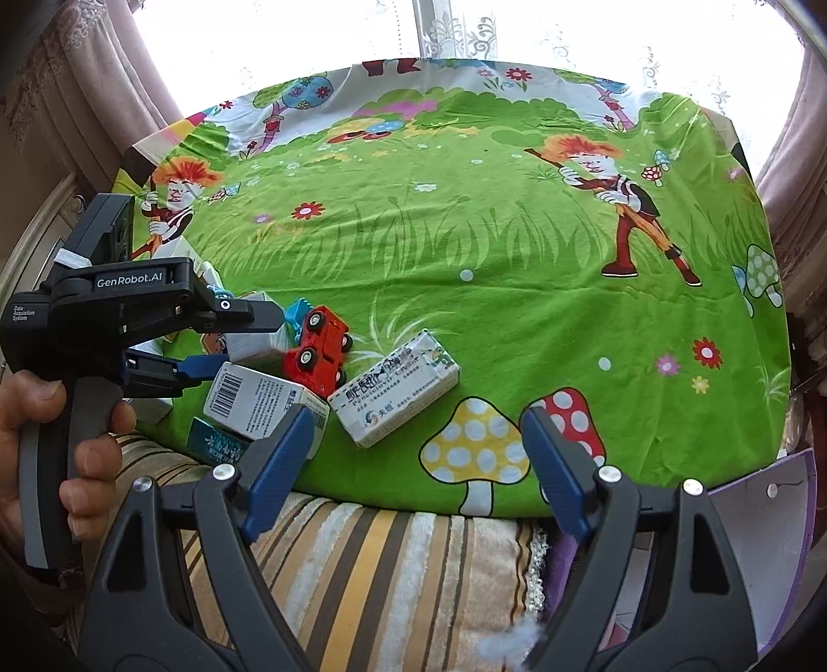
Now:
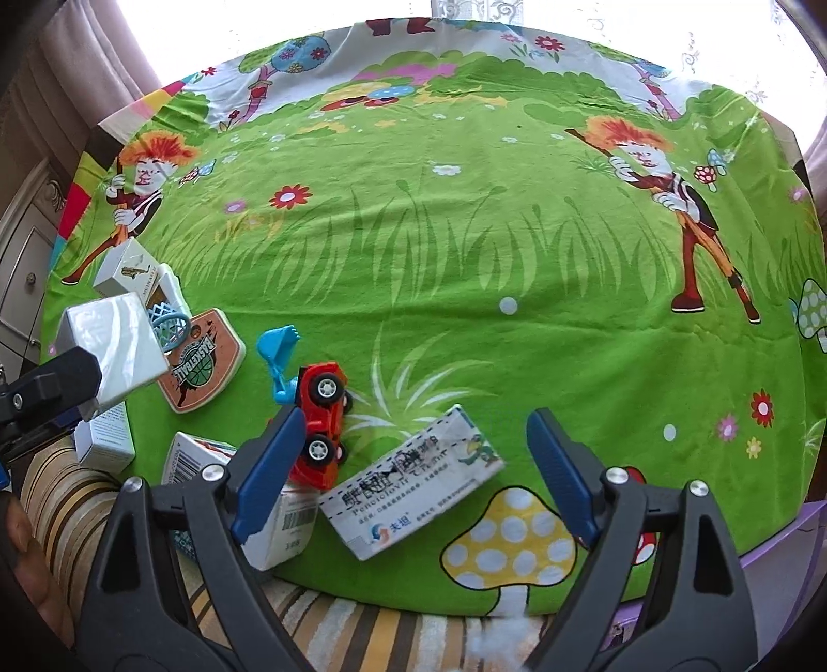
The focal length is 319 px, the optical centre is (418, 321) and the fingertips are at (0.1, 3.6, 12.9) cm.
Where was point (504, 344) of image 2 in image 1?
[463, 300]
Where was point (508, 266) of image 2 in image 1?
[468, 250]
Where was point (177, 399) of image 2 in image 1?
[218, 349]
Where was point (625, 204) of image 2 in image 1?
[567, 202]
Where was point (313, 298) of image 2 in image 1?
[328, 278]
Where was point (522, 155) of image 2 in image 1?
[485, 172]
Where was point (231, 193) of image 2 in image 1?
[258, 209]
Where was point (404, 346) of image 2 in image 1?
[393, 305]
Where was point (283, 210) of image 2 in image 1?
[303, 220]
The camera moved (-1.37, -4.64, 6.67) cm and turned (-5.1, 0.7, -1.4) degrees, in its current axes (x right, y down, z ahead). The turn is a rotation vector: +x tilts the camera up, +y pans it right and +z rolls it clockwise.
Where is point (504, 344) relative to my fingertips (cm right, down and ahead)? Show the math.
In image 1: (463, 300)
Lens distortion: small
Corrected for the turn = (463, 300) rotated by (5.1, -0.7, 1.4) degrees = (460, 272)
Shift in y = 272 - 344 = -72 px
Pixels from centre = 272 - 321 = -49 px
Depth = (focal length · move down - pixels from centre · move ahead) / shift = (319 · (-4.64) - (-49) · 6.67) / (-72) = (-1480.16 - (-326.83)) / (-72) = -1153.33 / (-72) = 16.0 cm
Right of the camera = (x - centre x) · depth / focal length = (504 - 418) · 16.0 / 319 = 4.3 cm
Down from the camera = (y - centre y) · depth / focal length = (344 - 321) · 16.0 / 319 = 1.2 cm
From the fingertips = (right, down, depth) - fingertips = (4.3, 1.2, 16.0) - (0.1, 3.6, 12.9) = (4.2, -2.4, 3.1) cm
Is that point where the fingertips would close? no
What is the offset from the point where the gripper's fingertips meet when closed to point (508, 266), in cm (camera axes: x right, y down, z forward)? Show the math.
In image 1: (468, 250)
Lens distortion: small
Corrected for the turn = (468, 250) rotated by (5.1, -0.7, 1.4) degrees = (467, 221)
Shift in y = 221 - 266 = -45 px
Pixels from centre = 221 - 321 = -100 px
Depth = (focal length · move down - pixels from centre · move ahead) / shift = (319 · (-4.64) - (-100) · 6.67) / (-45) = (-1480.16 - (-667)) / (-45) = -813.16 / (-45) = 18.1 cm
Right of the camera ≈ 5.3 cm
Down from the camera ≈ -3.2 cm
From the fingertips = (right, down, depth) - fingertips = (5.3, -3.2, 18.1) - (0.1, 3.6, 12.9) = (5.2, -6.8, 5.2) cm
Is that point where the fingertips would close? no
